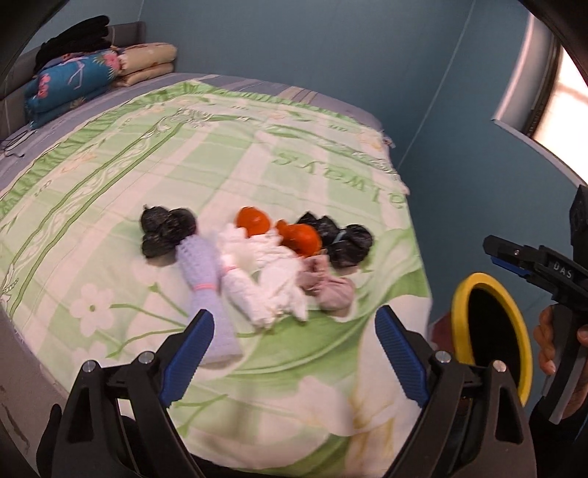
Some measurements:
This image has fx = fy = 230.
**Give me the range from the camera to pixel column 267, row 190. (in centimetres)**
Around 41.3cm

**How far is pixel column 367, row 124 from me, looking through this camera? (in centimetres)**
Around 105.0cm

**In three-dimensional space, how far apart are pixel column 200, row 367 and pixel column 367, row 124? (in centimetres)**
Around 127.8cm

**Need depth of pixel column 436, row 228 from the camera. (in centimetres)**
Around 89.7cm

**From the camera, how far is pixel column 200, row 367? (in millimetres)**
Around 190mm

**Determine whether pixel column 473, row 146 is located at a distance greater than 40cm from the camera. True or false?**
True

